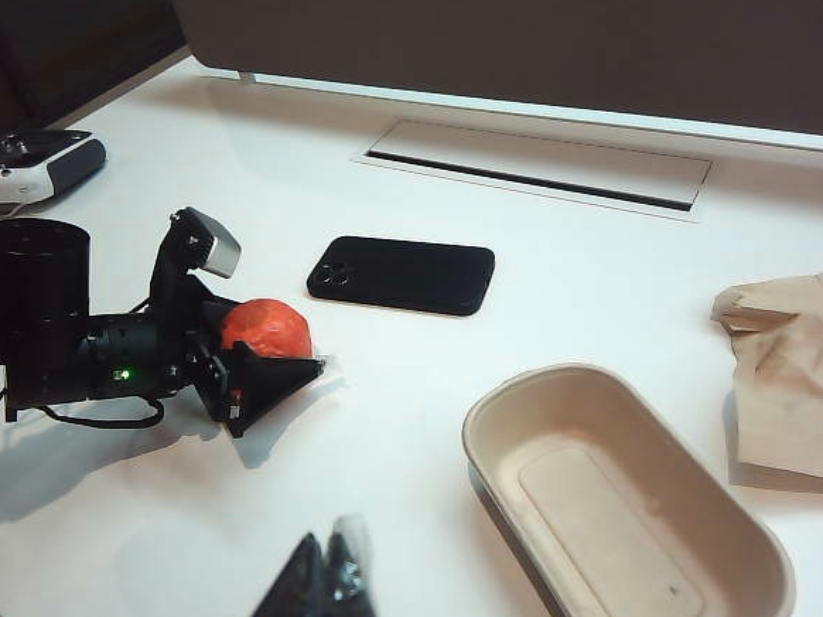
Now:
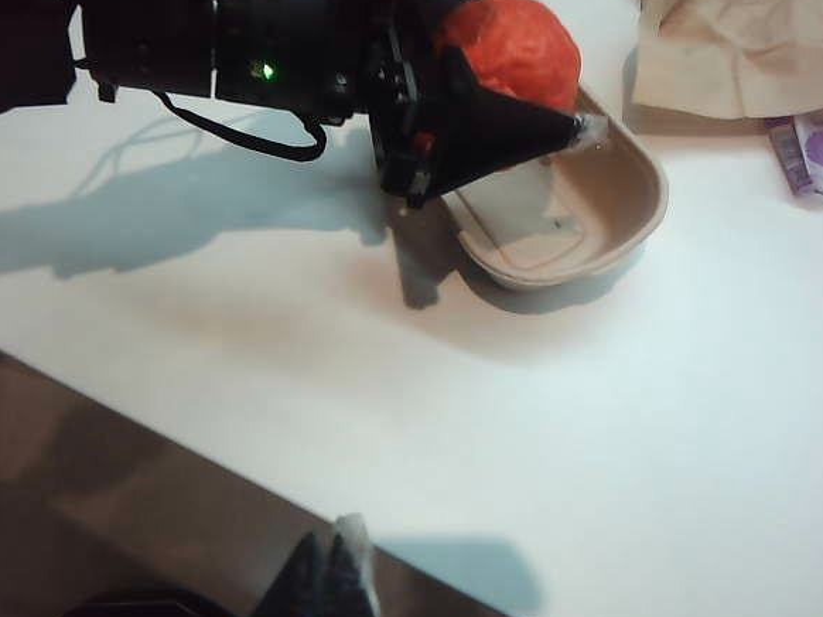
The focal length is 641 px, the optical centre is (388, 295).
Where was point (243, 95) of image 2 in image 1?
moved
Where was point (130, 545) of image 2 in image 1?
out of view
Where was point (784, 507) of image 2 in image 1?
out of view
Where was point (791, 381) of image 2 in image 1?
out of view
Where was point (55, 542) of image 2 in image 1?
out of view
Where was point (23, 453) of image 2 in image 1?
out of view
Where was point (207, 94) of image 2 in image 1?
moved
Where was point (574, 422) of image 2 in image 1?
out of view
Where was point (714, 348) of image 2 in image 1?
out of view
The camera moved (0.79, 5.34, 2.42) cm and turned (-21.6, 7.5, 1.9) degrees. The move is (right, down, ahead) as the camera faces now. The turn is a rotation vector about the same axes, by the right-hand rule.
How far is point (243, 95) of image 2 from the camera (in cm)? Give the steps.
In image 1: it moved, so can't triangulate
Depth ≈ 26.5 cm
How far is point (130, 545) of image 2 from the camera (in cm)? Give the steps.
In image 1: out of view, so can't triangulate
Depth ≈ 104.9 cm
